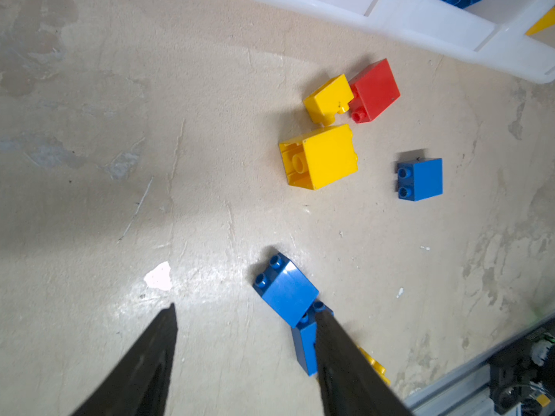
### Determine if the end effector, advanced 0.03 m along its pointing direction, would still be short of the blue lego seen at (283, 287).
yes

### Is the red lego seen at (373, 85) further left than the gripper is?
no

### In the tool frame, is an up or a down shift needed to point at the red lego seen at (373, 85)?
up

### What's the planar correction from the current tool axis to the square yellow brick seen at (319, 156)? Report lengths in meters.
right 0.050 m, up 0.025 m

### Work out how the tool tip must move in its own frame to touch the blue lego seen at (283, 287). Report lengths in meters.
right 0.029 m, down 0.059 m, forward 0.069 m

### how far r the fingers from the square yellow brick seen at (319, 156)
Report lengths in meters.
around 0.108 m

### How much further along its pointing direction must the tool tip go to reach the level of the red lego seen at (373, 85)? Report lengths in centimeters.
around 14.7 cm

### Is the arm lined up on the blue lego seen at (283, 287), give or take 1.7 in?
no

